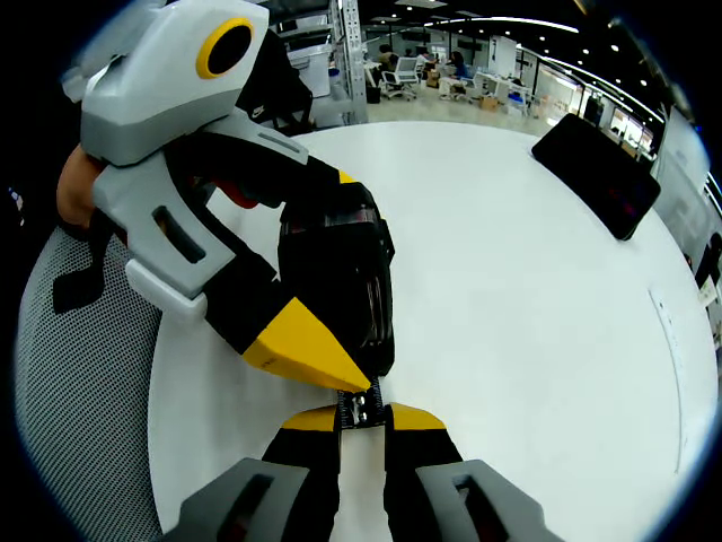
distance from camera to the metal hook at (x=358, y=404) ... 0.109 m
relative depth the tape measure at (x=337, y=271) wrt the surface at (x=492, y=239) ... -0.095 m
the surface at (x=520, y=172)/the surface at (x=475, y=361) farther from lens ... the surface at (x=520, y=172)
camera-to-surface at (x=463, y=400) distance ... 0.125 m
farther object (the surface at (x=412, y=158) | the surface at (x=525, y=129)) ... the surface at (x=525, y=129)
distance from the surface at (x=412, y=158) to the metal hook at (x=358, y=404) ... 0.289 m
